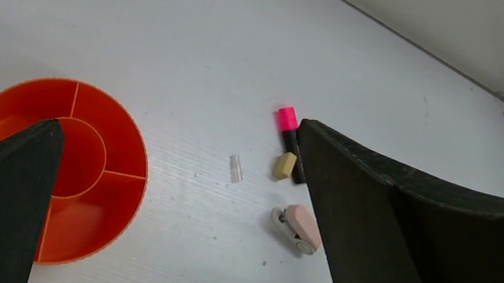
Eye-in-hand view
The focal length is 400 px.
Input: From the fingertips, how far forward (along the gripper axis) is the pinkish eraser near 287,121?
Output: 0.219 m
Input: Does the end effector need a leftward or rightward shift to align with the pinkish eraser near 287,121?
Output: Right
